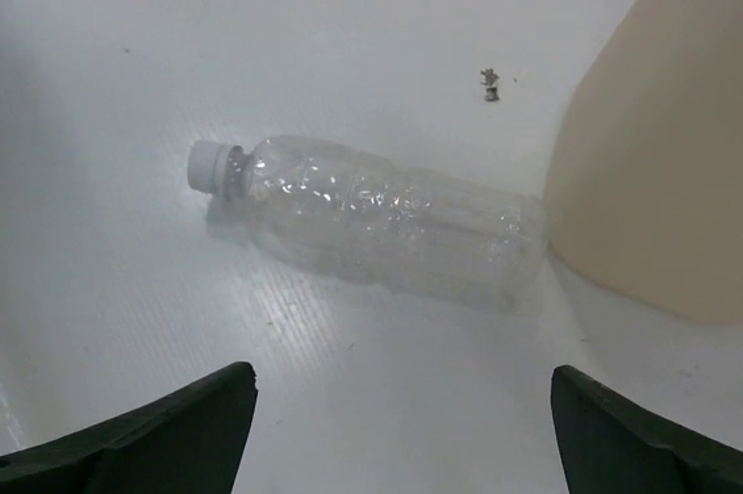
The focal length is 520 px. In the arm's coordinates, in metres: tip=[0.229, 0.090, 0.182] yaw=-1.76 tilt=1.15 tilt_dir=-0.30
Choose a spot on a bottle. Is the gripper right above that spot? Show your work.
Bottle: at (334, 209)
Going straight down, the gripper lands at: (340, 414)
Gap right in the picture ≈ -0.010 m
Gap up in the picture ≈ 0.132 m
Picture right, in the arm's axes = (cos(yaw), sin(yaw)) = (cos(-1.76), sin(-1.76)) = (-0.188, -0.982)
Picture up, in the arm's axes = (-sin(yaw), cos(yaw)) = (0.982, -0.188)
Move = gap right × picture right + gap up × picture up = -0.010 × (-0.188, -0.982) + 0.132 × (0.982, -0.188) = (0.132, -0.015) m
Target = tip + move = (0.229, 0.090) + (0.132, -0.015) = (0.361, 0.075) m
Length of the move = √(0.132² + (-0.015)²) = 0.133 m
Lined up (within 0.02 m)? 0.133 ≥ 0.02, so no
